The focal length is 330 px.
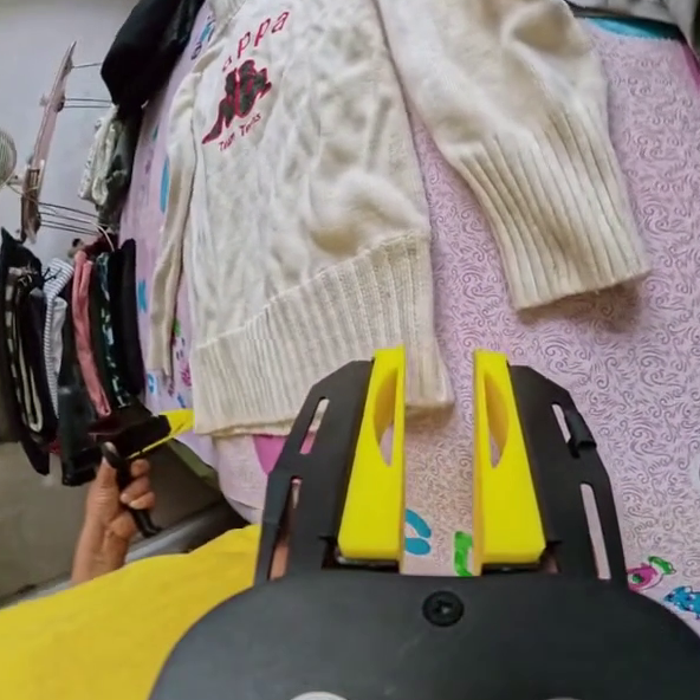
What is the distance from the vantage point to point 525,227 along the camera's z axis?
0.147m

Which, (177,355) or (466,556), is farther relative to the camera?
(177,355)

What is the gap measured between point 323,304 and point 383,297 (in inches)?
2.21

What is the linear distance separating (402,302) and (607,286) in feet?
0.384

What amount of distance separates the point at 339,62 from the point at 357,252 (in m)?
0.176

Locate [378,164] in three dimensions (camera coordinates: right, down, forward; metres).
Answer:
(0.015, -0.126, 0.207)

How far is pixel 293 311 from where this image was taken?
0.899 ft

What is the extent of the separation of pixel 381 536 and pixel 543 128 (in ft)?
0.650

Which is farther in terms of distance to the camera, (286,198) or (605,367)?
(286,198)

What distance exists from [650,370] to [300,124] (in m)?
0.311

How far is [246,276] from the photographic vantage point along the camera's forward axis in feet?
1.072

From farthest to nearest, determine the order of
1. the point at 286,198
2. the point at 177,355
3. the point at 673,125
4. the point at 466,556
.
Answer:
the point at 177,355 → the point at 286,198 → the point at 466,556 → the point at 673,125

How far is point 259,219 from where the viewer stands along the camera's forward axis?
303mm

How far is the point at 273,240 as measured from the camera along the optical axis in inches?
11.34

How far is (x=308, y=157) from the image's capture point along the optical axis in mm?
248

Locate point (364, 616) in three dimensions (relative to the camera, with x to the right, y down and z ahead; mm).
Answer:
(0, 42, 44)

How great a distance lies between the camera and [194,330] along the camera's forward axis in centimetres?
42.3

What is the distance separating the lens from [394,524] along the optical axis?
63 mm

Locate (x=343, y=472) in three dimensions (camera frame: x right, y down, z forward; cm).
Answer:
(-0.2, 2.9, 7.6)

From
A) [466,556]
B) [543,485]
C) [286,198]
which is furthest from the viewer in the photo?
[286,198]

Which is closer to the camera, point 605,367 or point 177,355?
point 605,367

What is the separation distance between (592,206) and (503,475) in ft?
0.462

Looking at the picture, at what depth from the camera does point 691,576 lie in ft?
0.304
